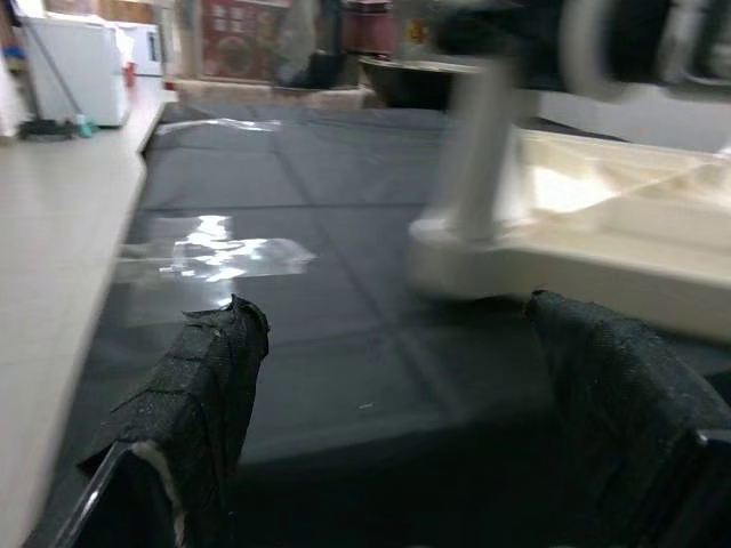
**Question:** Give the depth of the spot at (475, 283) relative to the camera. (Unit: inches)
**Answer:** That's 10.5 in.

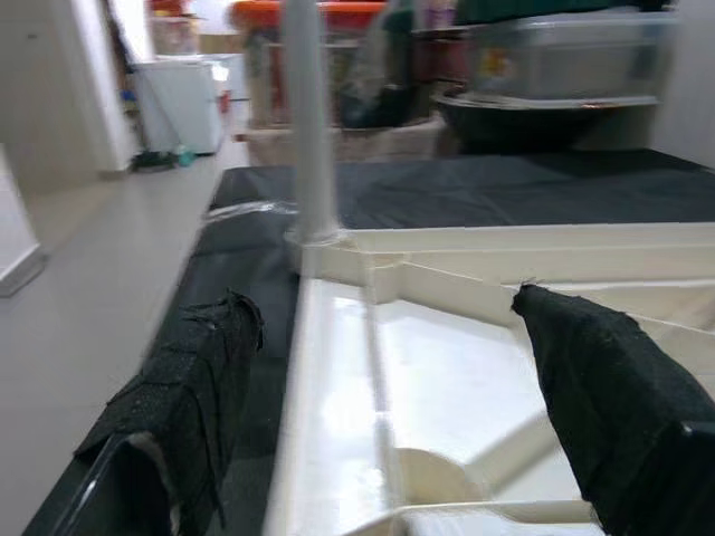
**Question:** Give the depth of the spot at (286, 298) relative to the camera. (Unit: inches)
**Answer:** That's 14.3 in.

